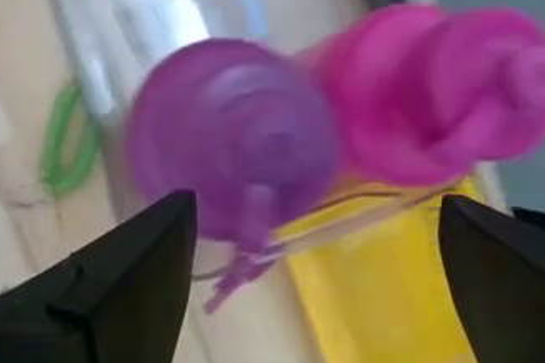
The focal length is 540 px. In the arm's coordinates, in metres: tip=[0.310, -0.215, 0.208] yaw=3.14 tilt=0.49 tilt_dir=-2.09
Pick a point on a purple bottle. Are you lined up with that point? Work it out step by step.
Purple bottle: at (232, 137)
Where the gripper would land: (270, 198)
Offset right in the picture ≈ -0.008 m
Offset up in the picture ≈ 0.017 m
Picture right, in the arm's axes = (cos(yaw), sin(yaw)) = (cos(3.14), sin(3.14)) = (-1.000, 0.002)
Picture up, in the arm's axes = (-sin(yaw), cos(yaw)) = (-0.002, -1.000)
Move = offset right · picture right + offset up · picture up = -0.008 · (-1.000, 0.002) + 0.017 · (-0.002, -1.000) = (0.008, -0.017) m
Goal = tip + move = (0.310, -0.215) + (0.008, -0.017) = (0.318, -0.232) m
Distance to move = √(0.008² + (-0.017)²) = 0.019 m
Lined up (within 0.02 m)? 0.019 < 0.02, so yes
